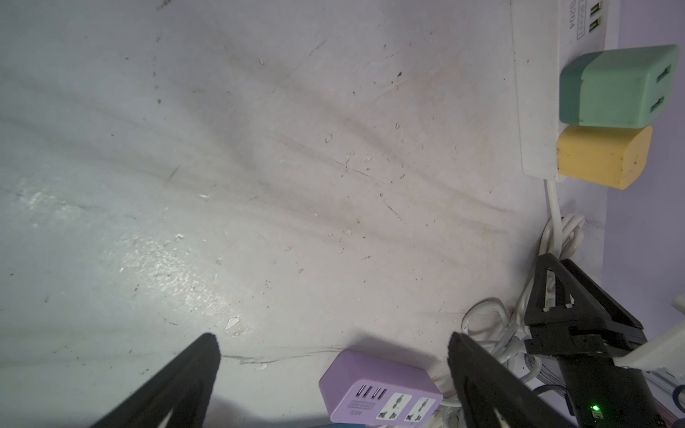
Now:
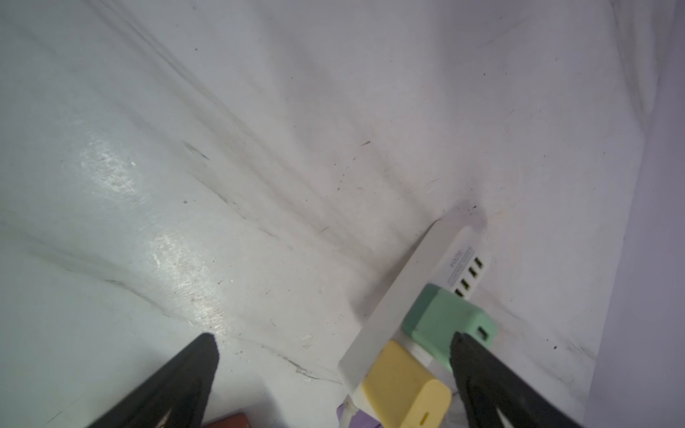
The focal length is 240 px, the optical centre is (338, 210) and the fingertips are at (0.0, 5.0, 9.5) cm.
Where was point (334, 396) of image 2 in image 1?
[310, 370]
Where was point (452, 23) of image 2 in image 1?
out of view
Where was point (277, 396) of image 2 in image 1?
[233, 396]
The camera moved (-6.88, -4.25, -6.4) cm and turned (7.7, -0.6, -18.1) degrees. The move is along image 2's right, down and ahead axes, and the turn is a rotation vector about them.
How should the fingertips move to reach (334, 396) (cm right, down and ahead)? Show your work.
In image 1: (310, 370)
Lens distortion: small
With the camera's turn undone = (310, 370) rotated by (-7.7, 0.6, 18.1) degrees = (251, 402)
Disparity in x = 251 - 334 = -83 px
Pixels from centre = 251 - 338 = -87 px
Depth = (focal length · move right - pixels from centre · move ahead) / disparity = (240 · (-6.88) - (-87) · (-6.4)) / (-83) = (-1651.2 - 556.8) / (-83) = -2208 / (-83) = 26.6 cm
Right of the camera ≈ -0.4 cm
Down from the camera ≈ 19.4 cm
From the fingertips = (right, down, depth) - fingertips = (-0.4, 19.4, 26.6) - (0.0, 5.0, 9.5) = (-0.4, 14.4, 17.1) cm
Would closing now pinch that exact spot? no
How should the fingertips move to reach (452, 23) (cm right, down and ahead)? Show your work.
In image 1: out of view, so can't triangulate
Depth by eye ≈ 17.1 cm
Right of the camera ≈ 8.1 cm
Down from the camera ≈ -12.5 cm
From the fingertips = (right, down, depth) - fingertips = (8.1, -12.5, 17.1) - (0.0, 5.0, 9.5) = (8.1, -17.5, 7.6) cm
Would closing now pinch that exact spot? no
